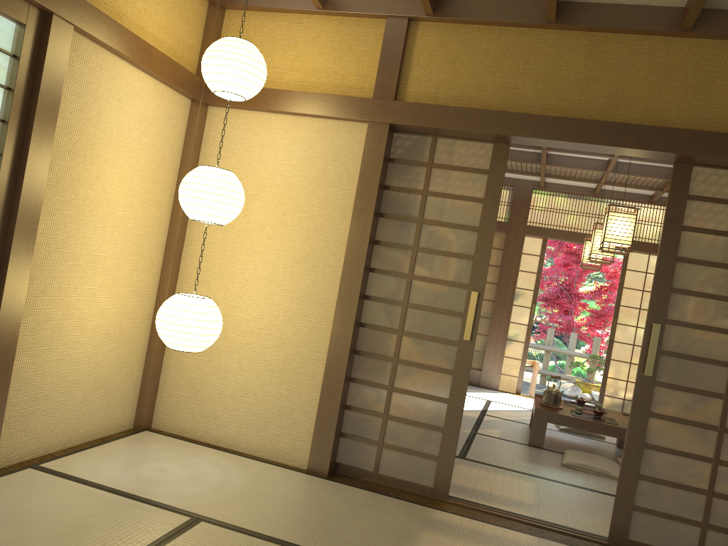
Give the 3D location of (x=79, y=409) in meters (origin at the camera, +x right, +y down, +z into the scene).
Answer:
(-1.66, 0.79, 3.68)

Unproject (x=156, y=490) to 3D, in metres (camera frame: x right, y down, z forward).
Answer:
(-1.06, 1.11, 3.22)

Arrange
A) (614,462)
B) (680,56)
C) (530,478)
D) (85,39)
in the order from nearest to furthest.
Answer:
(85,39), (680,56), (530,478), (614,462)

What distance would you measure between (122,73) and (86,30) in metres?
0.42

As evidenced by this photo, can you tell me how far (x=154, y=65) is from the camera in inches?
145

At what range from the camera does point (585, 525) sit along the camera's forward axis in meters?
3.85

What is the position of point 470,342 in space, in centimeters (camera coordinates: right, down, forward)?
(66, 43, 388)

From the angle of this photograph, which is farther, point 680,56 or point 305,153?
point 305,153

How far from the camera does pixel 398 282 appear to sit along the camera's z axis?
4029 millimetres

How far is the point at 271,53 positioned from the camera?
4.20 meters

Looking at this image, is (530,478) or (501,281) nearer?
(530,478)

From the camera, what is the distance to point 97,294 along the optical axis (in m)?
3.66

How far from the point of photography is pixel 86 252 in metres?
3.51

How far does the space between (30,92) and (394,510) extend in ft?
9.33

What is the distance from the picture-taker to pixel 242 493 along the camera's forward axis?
3.38 meters

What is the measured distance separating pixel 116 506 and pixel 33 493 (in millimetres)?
384

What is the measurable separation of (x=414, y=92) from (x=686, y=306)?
2.04 m

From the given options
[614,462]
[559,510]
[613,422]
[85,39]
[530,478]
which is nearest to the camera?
[85,39]

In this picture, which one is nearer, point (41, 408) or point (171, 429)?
point (41, 408)

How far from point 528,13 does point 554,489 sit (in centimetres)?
318

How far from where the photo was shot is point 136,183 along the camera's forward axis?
12.5ft

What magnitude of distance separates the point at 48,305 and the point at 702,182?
3657mm

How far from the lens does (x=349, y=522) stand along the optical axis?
10.6 feet
